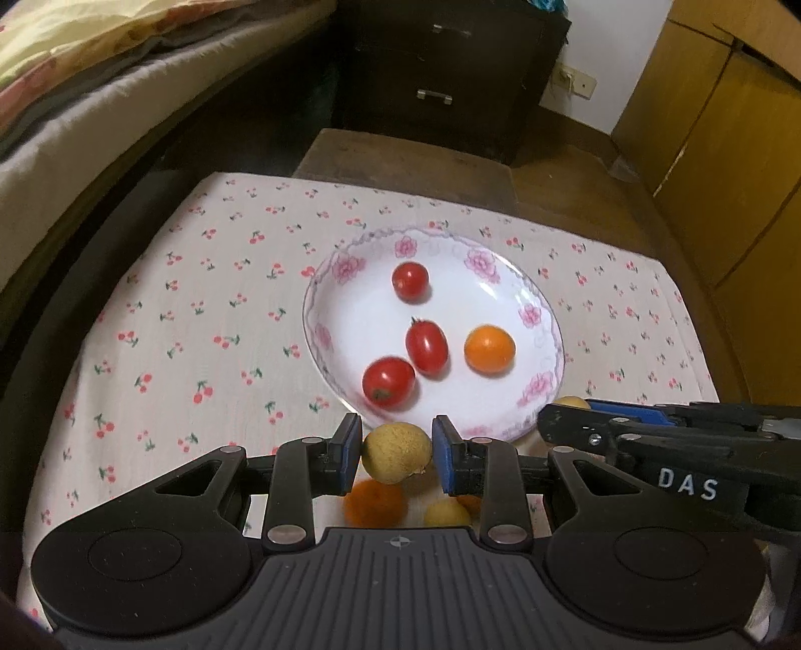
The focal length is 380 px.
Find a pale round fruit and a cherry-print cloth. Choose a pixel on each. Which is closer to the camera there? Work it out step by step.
Pale round fruit: pixel (396, 450), depth ≈ 14.5 cm
Cherry-print cloth: pixel (193, 359), depth ≈ 22.9 cm
Depths: 14.5 < 22.9
Closer to the camera: pale round fruit
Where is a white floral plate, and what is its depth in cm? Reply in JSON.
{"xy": [357, 321], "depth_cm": 26.5}
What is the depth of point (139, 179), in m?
0.248
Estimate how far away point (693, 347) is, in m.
0.330
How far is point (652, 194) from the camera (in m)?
0.919
